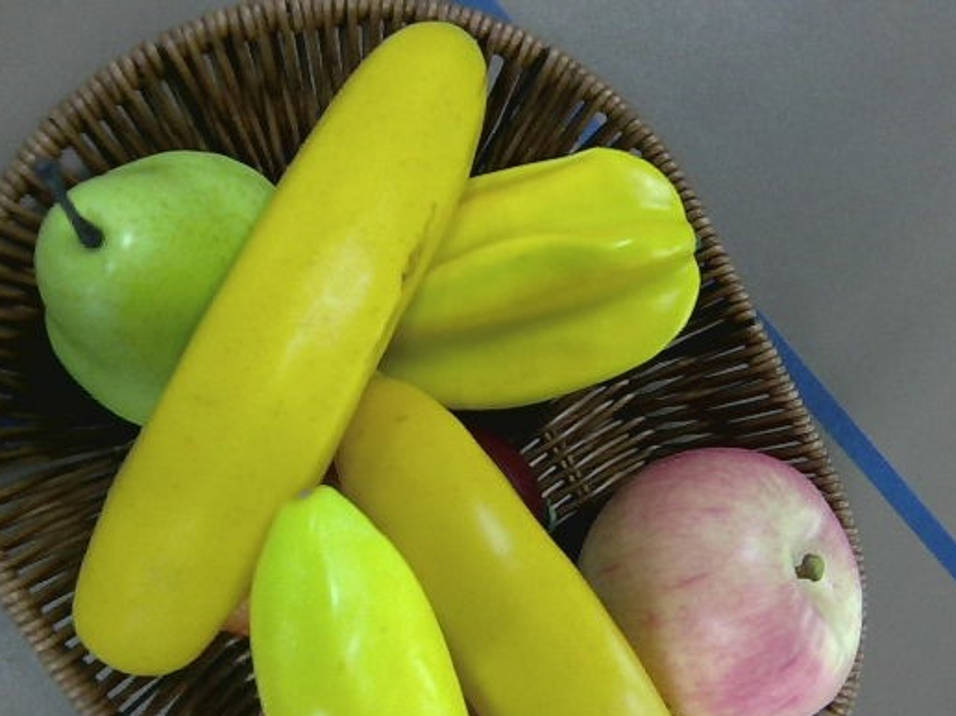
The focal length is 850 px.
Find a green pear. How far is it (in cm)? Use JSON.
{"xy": [132, 259], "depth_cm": 18.1}
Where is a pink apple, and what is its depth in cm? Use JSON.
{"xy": [723, 592], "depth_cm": 22.1}
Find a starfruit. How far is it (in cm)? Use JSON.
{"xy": [557, 278], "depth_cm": 21.6}
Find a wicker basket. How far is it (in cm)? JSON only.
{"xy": [2, 463], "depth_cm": 23.5}
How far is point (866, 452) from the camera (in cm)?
32.2
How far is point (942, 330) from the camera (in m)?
0.323
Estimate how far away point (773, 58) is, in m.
0.303
